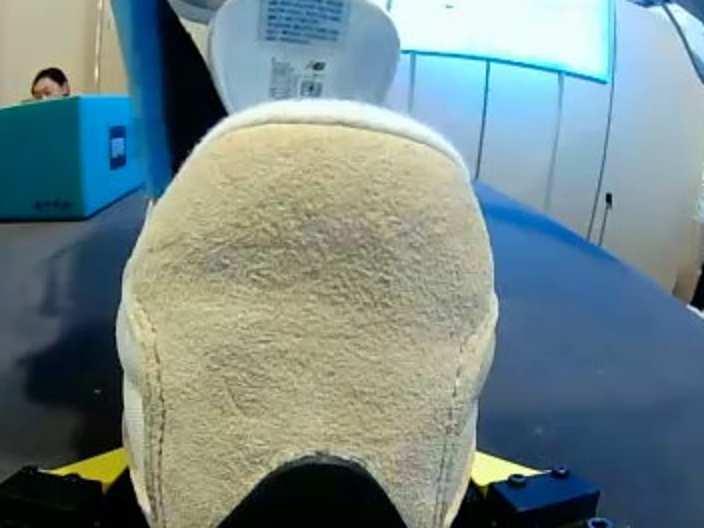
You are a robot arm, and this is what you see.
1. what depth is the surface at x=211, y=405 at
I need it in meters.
0.070 m
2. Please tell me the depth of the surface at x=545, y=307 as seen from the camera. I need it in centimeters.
30.1 cm
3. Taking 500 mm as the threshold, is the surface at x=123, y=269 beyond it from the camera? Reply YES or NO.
NO
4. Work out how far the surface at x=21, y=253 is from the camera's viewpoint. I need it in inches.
11.7 in
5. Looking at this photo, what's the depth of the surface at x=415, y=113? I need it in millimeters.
2145 mm
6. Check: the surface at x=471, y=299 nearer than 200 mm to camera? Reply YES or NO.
YES
